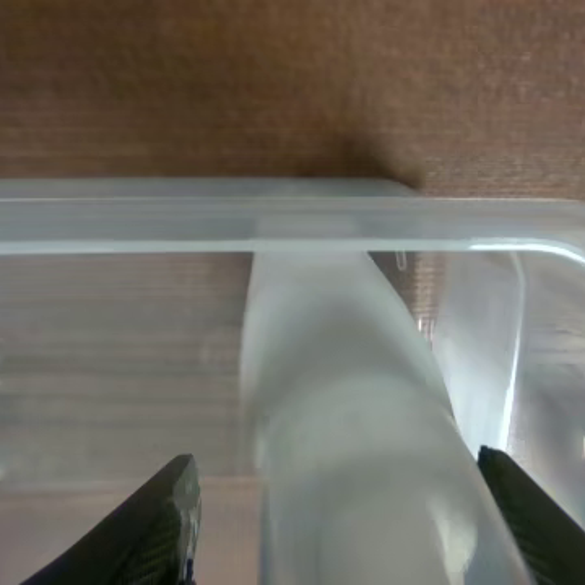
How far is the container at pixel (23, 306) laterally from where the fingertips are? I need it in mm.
Best guess: 98 mm to the left.
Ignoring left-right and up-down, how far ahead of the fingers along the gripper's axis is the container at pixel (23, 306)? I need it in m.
0.083 m forward.
